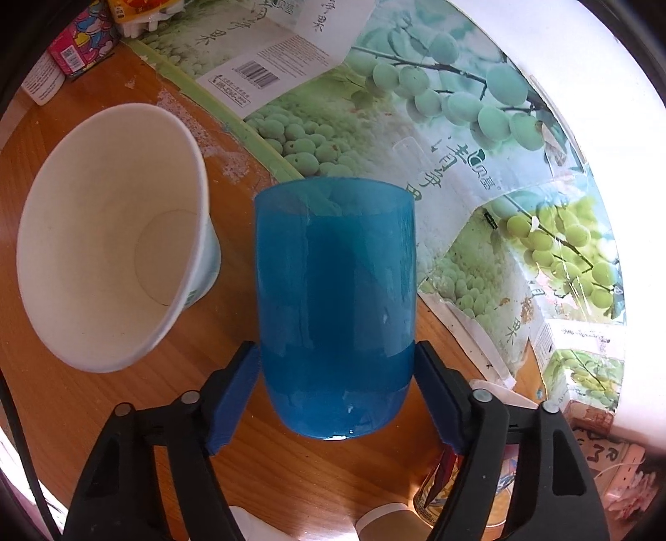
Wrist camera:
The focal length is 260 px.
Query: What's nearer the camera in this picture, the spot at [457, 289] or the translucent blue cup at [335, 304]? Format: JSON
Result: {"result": "translucent blue cup at [335, 304]"}
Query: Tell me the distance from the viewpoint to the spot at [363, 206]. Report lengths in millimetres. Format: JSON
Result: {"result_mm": 83}
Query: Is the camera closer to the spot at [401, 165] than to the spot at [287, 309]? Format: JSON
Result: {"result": false}
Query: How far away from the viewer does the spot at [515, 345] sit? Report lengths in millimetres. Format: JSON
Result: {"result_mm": 188}
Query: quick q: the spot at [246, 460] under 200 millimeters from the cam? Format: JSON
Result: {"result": true}
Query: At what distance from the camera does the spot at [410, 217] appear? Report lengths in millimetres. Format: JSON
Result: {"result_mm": 96}
